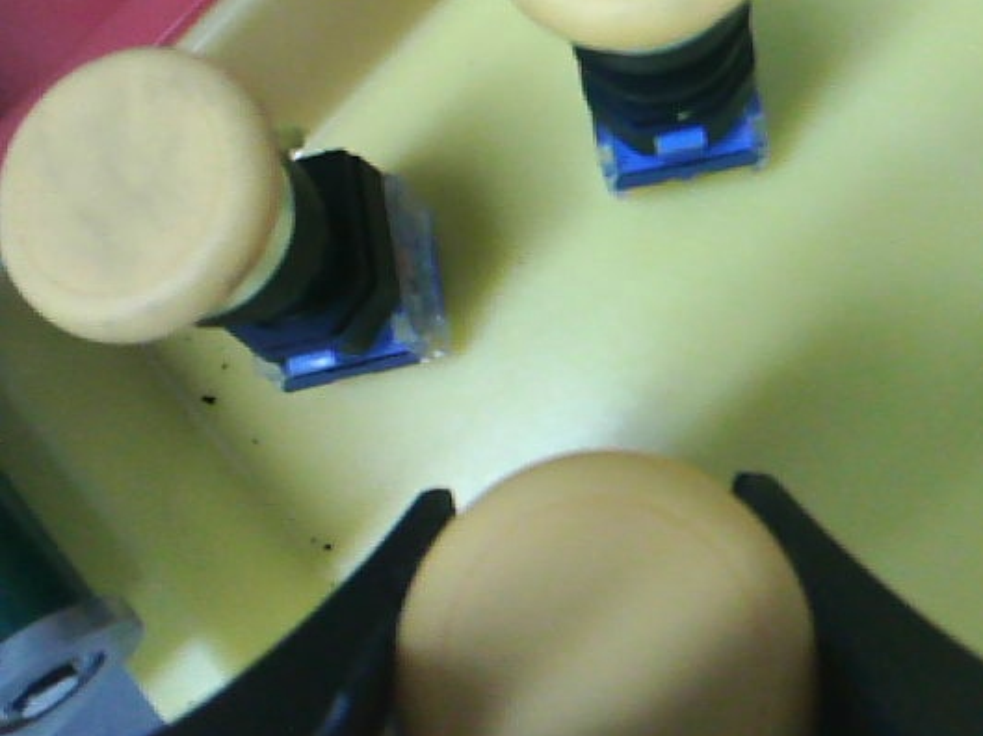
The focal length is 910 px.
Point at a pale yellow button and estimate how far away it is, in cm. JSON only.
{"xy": [606, 617], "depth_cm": 8.3}
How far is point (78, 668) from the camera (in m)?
0.131
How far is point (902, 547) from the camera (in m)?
0.165
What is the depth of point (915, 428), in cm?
16.9
